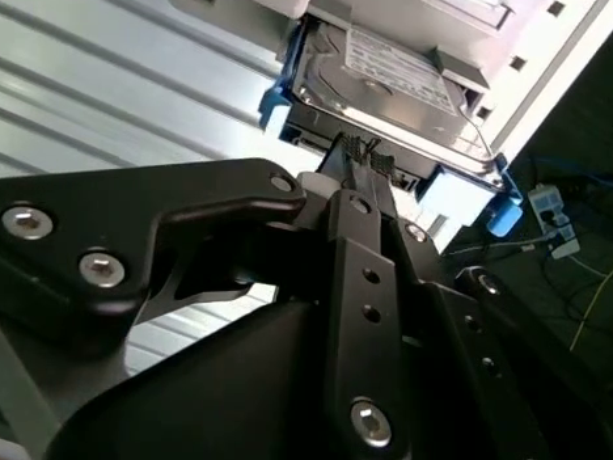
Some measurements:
**Question:** Where along the depth axis is the spot at pixel (104, 117), counting from the camera? No need to be exact.
**Answer:** Around 15 inches.

**Question:** How far do you reckon the spot at pixel (22, 341) is from the spot at pixel (444, 194)? No need to be exact.
**Answer:** Close to 7 inches.

**Question:** Tell me the distance between the camera and the spot at pixel (22, 341). No need to be exact.
**Answer:** Somewhere near 3 inches.

**Question:** Along the viewing direction, how far away is the spot at pixel (444, 194)? No need to be exact.
**Answer:** It's 9 inches away.

**Question:** The spot at pixel (194, 404) and the spot at pixel (375, 195): which is further from the camera?
**Answer:** The spot at pixel (375, 195), it's more distant.

